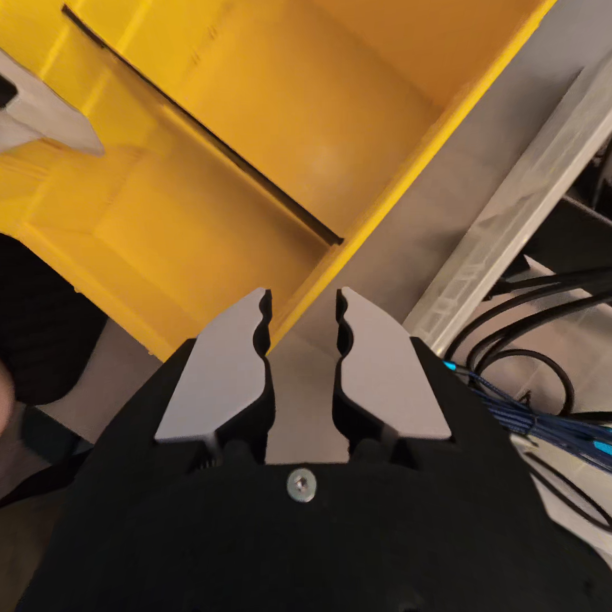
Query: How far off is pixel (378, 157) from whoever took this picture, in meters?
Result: Approximately 0.206 m
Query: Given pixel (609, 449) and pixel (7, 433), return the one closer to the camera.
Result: Pixel (609, 449)
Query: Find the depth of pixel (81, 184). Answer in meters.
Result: Approximately 0.202 m
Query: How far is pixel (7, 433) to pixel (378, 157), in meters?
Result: Approximately 1.796 m
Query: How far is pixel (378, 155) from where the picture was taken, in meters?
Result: Approximately 0.206 m
